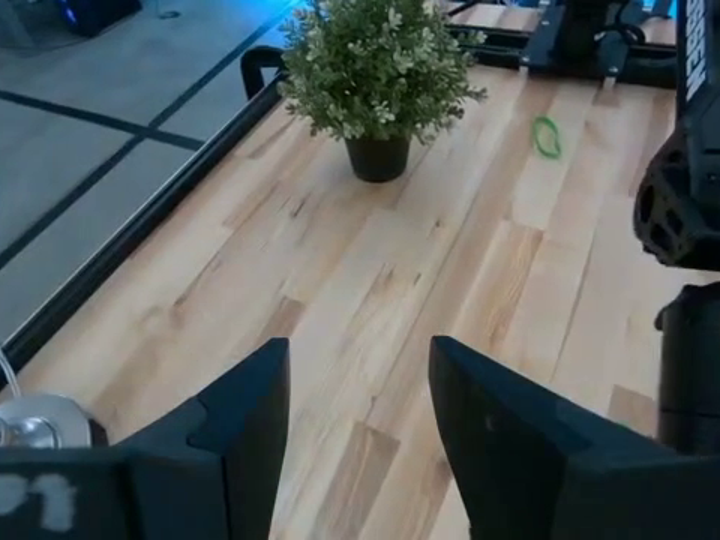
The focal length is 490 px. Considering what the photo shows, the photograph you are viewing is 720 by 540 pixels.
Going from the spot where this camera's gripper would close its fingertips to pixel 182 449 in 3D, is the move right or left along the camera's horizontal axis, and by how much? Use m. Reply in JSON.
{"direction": "left", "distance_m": 0.023}

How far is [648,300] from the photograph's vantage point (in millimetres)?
447

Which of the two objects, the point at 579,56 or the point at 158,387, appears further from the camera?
the point at 579,56

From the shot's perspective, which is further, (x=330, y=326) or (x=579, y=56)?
(x=579, y=56)

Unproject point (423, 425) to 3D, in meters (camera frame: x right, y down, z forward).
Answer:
(0.049, 0.123, 0.387)

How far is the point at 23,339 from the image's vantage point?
447mm

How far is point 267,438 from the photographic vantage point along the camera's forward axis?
79 millimetres

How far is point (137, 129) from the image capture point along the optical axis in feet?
7.234

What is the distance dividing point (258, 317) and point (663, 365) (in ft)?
1.103

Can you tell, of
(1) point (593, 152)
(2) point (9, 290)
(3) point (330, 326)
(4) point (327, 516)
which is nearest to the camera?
(4) point (327, 516)

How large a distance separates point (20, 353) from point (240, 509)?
49.4 centimetres

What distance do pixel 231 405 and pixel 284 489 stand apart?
32.8 cm

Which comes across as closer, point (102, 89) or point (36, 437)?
point (36, 437)

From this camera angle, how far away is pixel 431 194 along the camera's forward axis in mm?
556

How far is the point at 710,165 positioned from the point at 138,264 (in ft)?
1.634

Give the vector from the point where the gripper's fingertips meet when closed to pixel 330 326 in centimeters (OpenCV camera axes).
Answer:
(-2.9, 3.2, 34.3)

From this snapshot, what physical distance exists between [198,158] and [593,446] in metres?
0.620

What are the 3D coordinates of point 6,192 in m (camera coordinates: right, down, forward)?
(-1.550, -0.340, 1.997)

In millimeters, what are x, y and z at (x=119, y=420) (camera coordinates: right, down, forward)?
(-209, 131, 403)

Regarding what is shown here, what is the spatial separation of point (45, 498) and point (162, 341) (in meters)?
0.455

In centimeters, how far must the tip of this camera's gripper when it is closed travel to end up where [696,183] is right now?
17.8

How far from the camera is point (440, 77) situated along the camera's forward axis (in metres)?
0.441

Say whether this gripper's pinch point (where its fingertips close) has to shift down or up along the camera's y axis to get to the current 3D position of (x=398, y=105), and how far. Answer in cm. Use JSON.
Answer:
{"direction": "up", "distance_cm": 16.7}

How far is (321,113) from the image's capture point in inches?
18.09

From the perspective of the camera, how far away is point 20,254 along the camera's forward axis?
5.756 feet

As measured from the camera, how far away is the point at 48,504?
34mm

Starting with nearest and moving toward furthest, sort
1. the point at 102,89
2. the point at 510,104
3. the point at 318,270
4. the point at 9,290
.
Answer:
the point at 318,270, the point at 510,104, the point at 9,290, the point at 102,89
